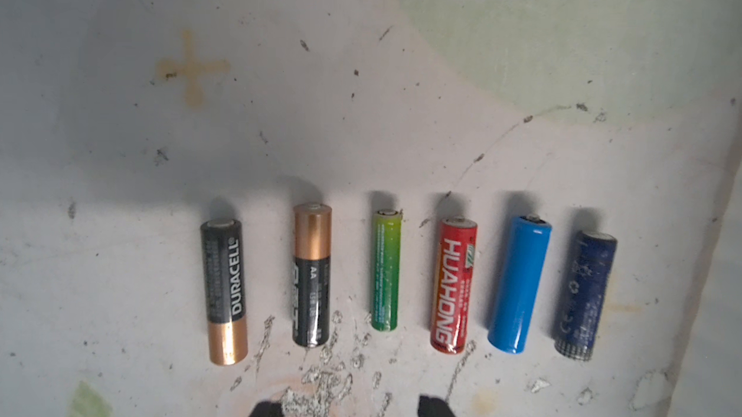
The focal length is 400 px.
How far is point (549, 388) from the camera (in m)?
0.172
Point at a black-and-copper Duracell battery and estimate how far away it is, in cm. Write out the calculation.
Position in the image: (222, 242)
Edge pixels: (220, 218), (230, 364)
Size in the image = sqrt((230 - 220)^2 + (364 - 218)^2) = 146 px
Real size: about 5.0 cm
Depth = focal length * real size / size in the image = 400 * 5.0 / 146 = 13.7 cm
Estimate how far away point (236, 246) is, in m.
0.137
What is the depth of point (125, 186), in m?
0.139
